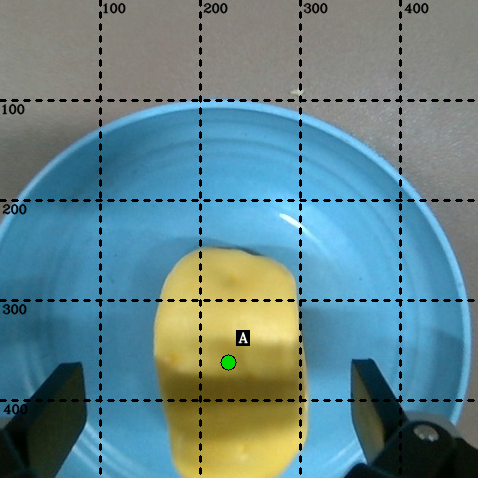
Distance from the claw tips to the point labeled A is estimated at 0.5 in.
